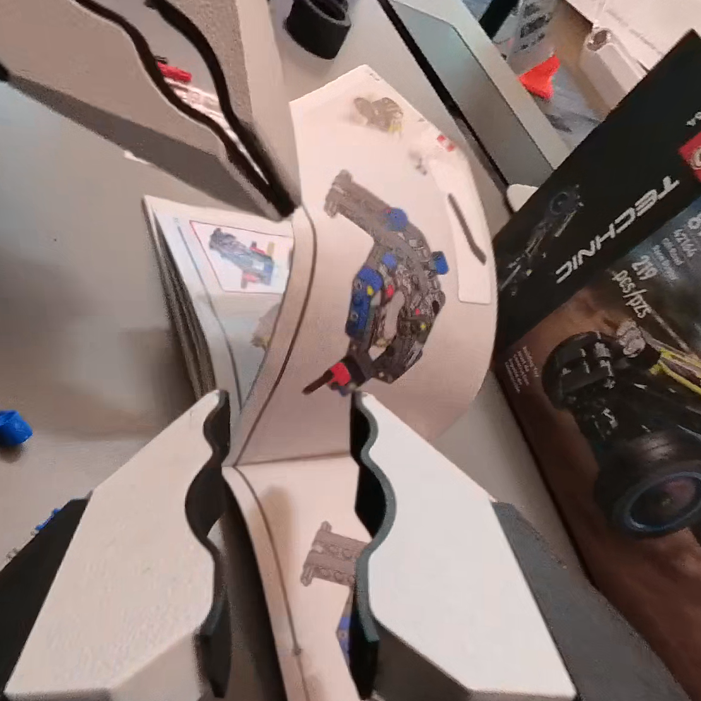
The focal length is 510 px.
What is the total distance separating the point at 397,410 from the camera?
0.580 ft

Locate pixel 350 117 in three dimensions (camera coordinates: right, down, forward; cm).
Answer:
(-0.3, -15.0, 38.4)

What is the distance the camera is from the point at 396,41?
51.9 cm

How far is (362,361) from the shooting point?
0.528ft

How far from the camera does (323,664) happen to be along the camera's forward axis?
0.153 meters

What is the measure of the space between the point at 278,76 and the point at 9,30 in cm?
5.4

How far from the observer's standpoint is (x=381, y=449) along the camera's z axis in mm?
106

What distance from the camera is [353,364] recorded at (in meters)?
0.160

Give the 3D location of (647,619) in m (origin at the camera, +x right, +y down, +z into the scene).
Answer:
(0.126, 0.118, 0.216)

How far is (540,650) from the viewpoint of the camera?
0.064 meters

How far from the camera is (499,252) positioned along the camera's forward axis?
316mm

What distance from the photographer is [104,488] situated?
0.087 m

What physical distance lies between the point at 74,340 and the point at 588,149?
250mm

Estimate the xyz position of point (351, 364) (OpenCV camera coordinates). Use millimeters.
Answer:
(0, 7, 160)
